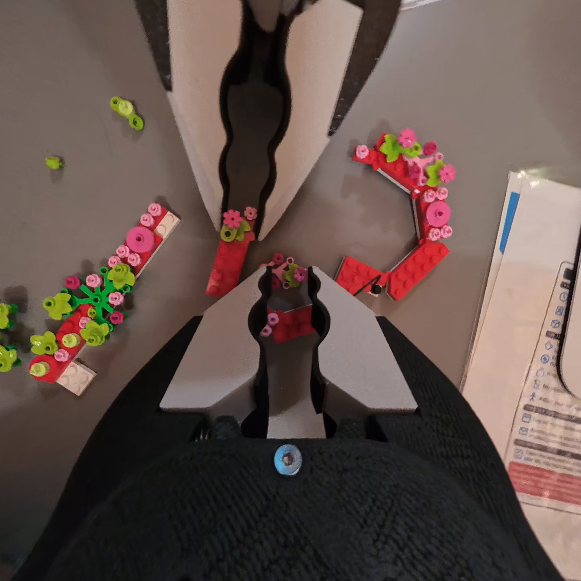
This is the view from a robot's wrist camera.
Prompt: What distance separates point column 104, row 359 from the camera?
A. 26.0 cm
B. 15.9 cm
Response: B

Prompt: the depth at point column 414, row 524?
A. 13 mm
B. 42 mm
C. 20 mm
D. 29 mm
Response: B

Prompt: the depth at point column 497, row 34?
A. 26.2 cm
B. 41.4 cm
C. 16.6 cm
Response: C

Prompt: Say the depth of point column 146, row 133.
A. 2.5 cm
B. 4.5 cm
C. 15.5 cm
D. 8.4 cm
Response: C

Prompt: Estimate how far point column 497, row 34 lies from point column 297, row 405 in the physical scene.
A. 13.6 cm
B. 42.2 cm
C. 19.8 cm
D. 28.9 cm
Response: D

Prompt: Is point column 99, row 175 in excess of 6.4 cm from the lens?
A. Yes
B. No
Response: A

